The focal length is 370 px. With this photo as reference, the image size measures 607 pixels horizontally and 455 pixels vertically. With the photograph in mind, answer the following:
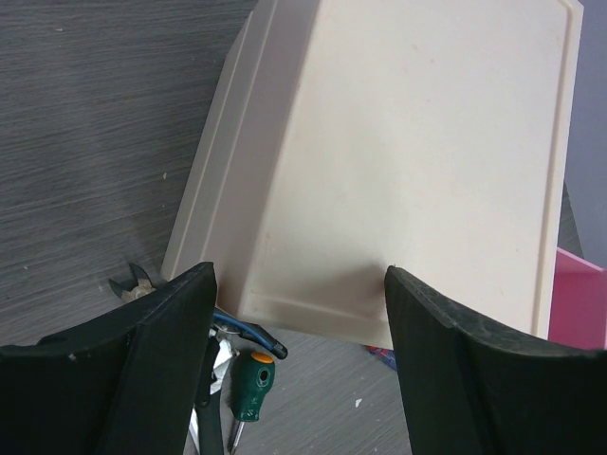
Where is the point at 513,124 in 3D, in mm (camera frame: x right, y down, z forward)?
(111, -55, 195)

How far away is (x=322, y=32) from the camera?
0.469 ft

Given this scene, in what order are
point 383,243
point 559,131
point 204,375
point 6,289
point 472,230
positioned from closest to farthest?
point 383,243, point 472,230, point 559,131, point 6,289, point 204,375

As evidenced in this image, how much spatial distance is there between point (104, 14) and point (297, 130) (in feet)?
0.978

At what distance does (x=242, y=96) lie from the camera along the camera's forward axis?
221 mm

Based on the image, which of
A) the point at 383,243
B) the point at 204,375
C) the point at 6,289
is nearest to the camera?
the point at 383,243

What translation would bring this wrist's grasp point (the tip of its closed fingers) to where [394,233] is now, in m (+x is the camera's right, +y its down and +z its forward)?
(0.039, -0.015, 0.004)

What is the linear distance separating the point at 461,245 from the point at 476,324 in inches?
3.65

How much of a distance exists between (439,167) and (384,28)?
0.212 feet

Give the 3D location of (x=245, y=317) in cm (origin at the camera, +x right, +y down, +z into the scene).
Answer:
(-1.9, 2.9, 12.3)

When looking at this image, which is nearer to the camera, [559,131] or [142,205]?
[559,131]

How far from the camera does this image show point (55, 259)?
29.8cm

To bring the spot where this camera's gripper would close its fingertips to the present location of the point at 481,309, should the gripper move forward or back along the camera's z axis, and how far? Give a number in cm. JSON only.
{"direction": "forward", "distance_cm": 2.6}

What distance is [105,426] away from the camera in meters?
0.069

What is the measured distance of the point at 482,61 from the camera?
188mm

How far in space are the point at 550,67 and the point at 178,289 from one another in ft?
0.777

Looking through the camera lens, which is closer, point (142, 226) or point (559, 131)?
point (559, 131)

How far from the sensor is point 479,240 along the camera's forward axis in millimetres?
178

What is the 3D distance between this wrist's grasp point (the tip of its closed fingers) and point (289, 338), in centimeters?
25.8

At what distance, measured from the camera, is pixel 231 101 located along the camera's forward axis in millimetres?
248

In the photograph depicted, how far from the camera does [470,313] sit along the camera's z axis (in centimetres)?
9.5

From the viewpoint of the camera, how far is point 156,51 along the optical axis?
0.342 metres

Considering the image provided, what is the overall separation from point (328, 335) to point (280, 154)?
0.068 m

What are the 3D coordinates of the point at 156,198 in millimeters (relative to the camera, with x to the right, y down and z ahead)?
(-133, -27, 336)

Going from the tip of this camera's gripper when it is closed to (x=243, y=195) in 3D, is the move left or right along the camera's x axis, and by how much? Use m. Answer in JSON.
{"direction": "left", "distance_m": 0.023}

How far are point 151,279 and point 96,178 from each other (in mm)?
98
